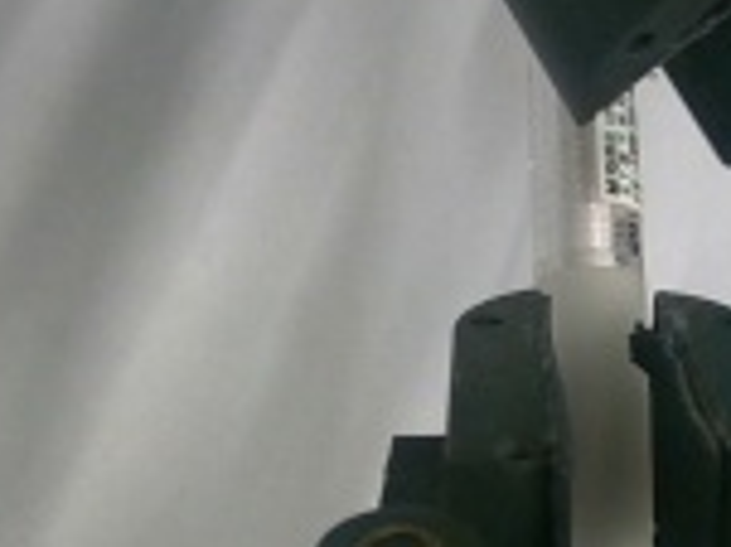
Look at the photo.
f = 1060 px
From the viewpoint of this photo, the spot at pixel x=501, y=467 is 71 mm away.
Looking through the camera, the spot at pixel x=486, y=273 is about 184 mm away.
Ranking the spot at pixel x=142, y=152 and the spot at pixel x=631, y=234 by depth, the farther comes out as the spot at pixel x=142, y=152.
The distance between the camera and the spot at pixel x=196, y=302 comes out to 140 mm.
